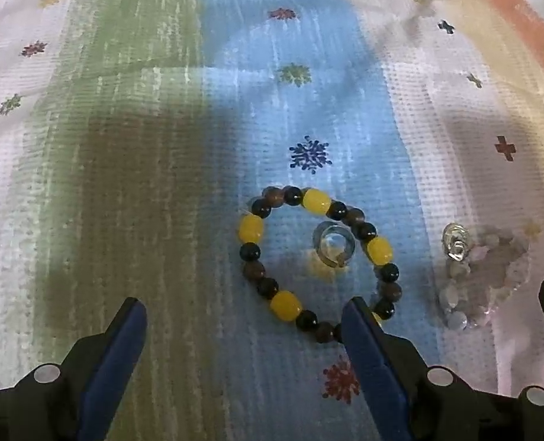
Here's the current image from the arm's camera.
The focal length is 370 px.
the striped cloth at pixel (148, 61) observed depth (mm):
205
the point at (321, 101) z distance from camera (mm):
206
